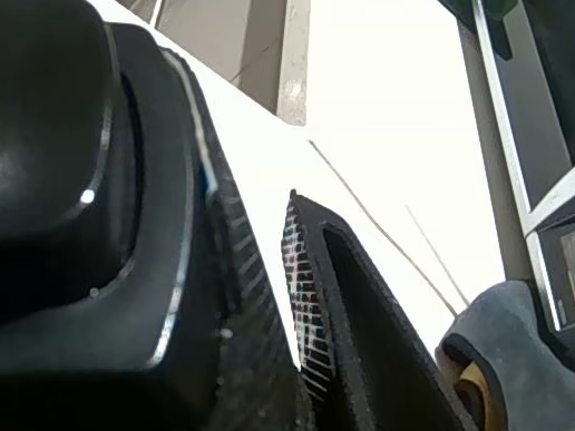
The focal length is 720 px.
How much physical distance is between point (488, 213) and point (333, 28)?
0.217 meters

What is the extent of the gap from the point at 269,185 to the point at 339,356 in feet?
1.308

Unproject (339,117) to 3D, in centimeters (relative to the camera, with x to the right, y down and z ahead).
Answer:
(3.8, -7.7, 59.2)

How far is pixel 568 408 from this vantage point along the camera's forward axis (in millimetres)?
539

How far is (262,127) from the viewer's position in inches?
20.32

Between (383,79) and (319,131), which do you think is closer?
(319,131)

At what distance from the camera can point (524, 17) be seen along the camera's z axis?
77.4 centimetres

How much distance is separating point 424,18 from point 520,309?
0.345 m

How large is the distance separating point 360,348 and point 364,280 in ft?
0.036

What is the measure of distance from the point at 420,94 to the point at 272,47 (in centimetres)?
14.5

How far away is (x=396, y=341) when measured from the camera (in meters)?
0.093

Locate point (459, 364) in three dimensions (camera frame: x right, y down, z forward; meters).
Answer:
(0.117, 0.104, 0.525)

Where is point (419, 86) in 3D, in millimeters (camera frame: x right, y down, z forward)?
(119, -120, 713)

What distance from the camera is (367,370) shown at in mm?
90

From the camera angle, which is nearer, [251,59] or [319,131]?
[319,131]

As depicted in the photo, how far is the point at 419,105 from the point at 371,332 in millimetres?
621

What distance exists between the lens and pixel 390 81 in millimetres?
678

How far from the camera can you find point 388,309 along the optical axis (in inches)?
3.80

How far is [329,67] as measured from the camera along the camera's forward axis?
2.022ft

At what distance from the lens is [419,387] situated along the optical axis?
3.46 inches
